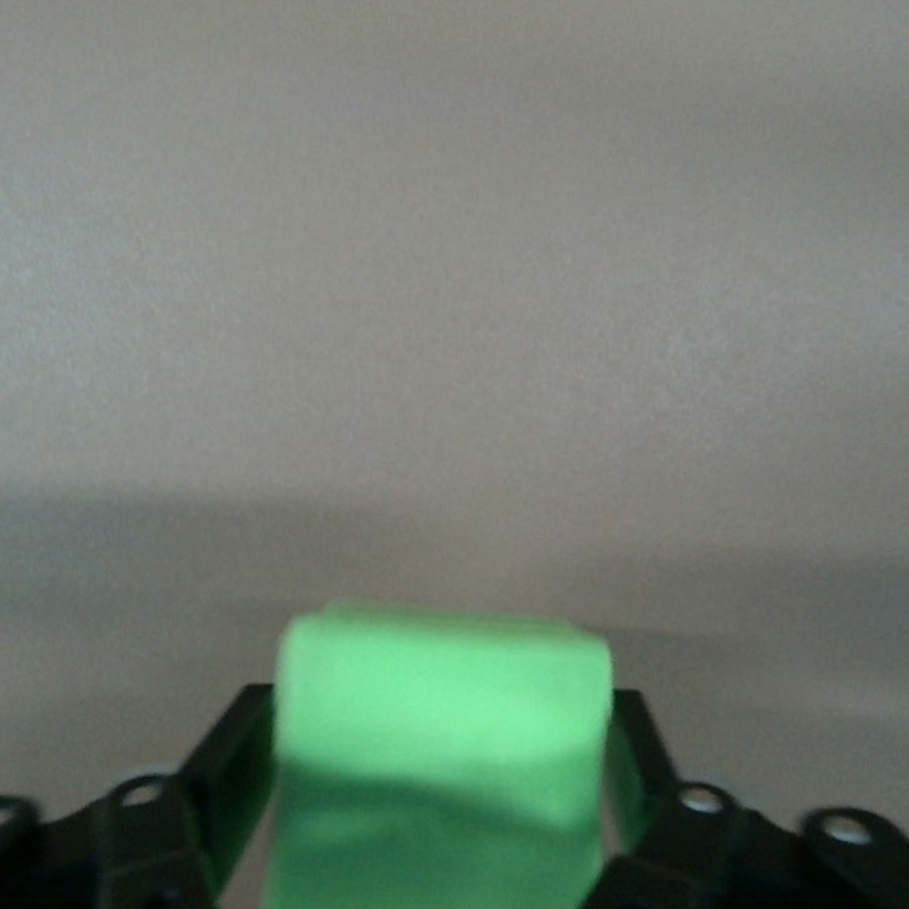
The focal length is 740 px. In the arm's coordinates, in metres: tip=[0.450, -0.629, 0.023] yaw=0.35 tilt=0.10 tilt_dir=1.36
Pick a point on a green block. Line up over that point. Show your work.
Green block: at (442, 733)
Where the gripper would land: (442, 740)
Gap right in the image ≈ 0.000 m
Gap up in the image ≈ 0.013 m
Image right, in the arm's axes = (cos(yaw), sin(yaw)) = (cos(0.35), sin(0.35)) = (0.939, 0.343)
Image up, in the arm's axes = (-sin(yaw), cos(yaw)) = (-0.343, 0.939)
Move = gap right · image right + gap up · image up = 0.000 · (0.939, 0.343) + 0.013 · (-0.343, 0.939) = (-0.004, 0.012) m
New position = tip + move = (0.450, -0.629) + (-0.004, 0.012) = (0.446, -0.617) m
Length of the move = √((-0.004)² + 0.012²) = 0.013 m
Lined up to begin with (within 0.02 m)? 0.013 < 0.02, so yes
